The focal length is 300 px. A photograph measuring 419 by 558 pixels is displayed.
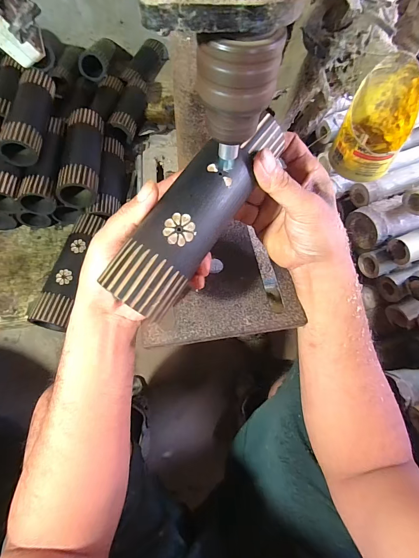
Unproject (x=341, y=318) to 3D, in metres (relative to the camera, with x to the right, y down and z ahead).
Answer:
(0.120, 0.035, 0.279)

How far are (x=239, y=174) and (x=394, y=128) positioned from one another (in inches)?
14.61

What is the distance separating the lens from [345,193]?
22.17 inches

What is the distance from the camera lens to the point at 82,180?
438mm

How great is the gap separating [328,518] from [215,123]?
0.43 meters

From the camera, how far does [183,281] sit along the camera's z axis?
0.712ft

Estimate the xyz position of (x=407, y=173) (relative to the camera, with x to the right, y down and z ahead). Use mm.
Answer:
(372, -199, 549)

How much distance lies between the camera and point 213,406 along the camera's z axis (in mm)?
937

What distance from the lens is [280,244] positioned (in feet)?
0.92

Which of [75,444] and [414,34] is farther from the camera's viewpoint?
[414,34]

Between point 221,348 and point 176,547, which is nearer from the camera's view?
point 176,547

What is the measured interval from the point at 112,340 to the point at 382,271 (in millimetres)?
488

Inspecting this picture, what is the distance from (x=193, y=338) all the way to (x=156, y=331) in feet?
0.12

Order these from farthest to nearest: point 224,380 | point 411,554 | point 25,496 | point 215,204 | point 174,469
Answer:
point 224,380, point 174,469, point 25,496, point 411,554, point 215,204

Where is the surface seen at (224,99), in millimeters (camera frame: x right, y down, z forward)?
(8, -91, 144)

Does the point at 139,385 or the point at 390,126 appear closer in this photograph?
the point at 390,126

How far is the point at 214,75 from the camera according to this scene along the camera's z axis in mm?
135

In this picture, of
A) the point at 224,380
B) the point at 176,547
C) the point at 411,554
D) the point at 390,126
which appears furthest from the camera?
the point at 224,380

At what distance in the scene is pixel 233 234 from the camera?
342 mm

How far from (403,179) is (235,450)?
0.56 meters

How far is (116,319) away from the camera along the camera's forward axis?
26.7 centimetres

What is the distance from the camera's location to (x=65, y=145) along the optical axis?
478mm

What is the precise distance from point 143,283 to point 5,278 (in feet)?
1.29
